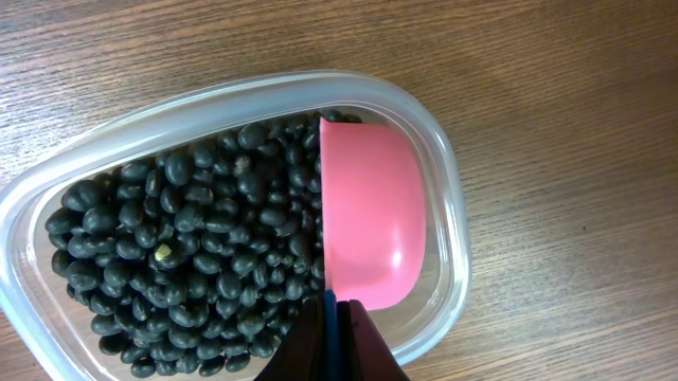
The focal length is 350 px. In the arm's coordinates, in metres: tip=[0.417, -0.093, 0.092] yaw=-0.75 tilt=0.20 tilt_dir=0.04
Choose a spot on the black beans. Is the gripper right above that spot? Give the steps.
Black beans: pixel (180, 254)
Where the gripper would land: (326, 277)
Error right in the image ~ -0.052 m
Error up in the image ~ 0.001 m
Image right, in the arm's axes = (cos(yaw), sin(yaw)) = (cos(-0.75), sin(-0.75)) = (0.732, -0.682)
Image up, in the arm's axes = (-sin(yaw), cos(yaw)) = (0.682, 0.732)
Move = error right * image right + error up * image up = -0.052 * (0.732, -0.682) + 0.001 * (0.682, 0.732) = (-0.037, 0.036) m
Target = tip + move = (0.417, -0.093) + (-0.037, 0.036) = (0.380, -0.057) m
Length of the move = sqrt((-0.037)**2 + 0.036**2) = 0.052 m
Lined up (within 0.02 m)? 0.052 >= 0.02, so no
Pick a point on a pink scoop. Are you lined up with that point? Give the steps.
Pink scoop: pixel (371, 217)
Where the gripper would land: (326, 277)
Error right in the image ~ 0.016 m
Error up in the image ~ 0.019 m
Image right, in the arm's axes = (cos(yaw), sin(yaw)) = (cos(-0.75), sin(-0.75)) = (0.732, -0.682)
Image up, in the arm's axes = (-sin(yaw), cos(yaw)) = (0.682, 0.732)
Move = error right * image right + error up * image up = 0.016 * (0.732, -0.682) + 0.019 * (0.682, 0.732) = (0.025, 0.003) m
Target = tip + move = (0.417, -0.093) + (0.025, 0.003) = (0.442, -0.090) m
Length of the move = sqrt(0.025**2 + 0.003**2) = 0.025 m
Lined up (within 0.02 m)? 0.025 >= 0.02, so no
